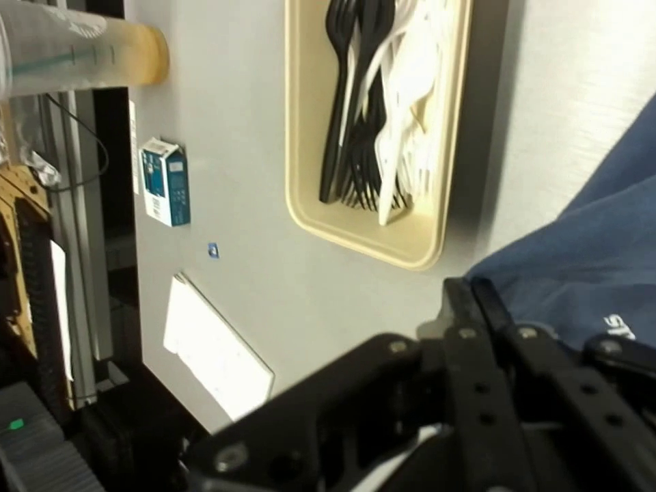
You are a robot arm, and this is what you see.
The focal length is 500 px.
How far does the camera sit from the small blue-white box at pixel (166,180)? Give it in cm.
Around 61.4 cm.
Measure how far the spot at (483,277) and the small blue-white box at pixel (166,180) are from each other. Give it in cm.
I'd say 52.0 cm.
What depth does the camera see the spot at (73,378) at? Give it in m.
About 0.918 m from the camera.
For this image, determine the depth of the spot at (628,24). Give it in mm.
It's 262 mm away.
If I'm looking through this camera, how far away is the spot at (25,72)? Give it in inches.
19.4 in.
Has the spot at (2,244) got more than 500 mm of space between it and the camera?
yes
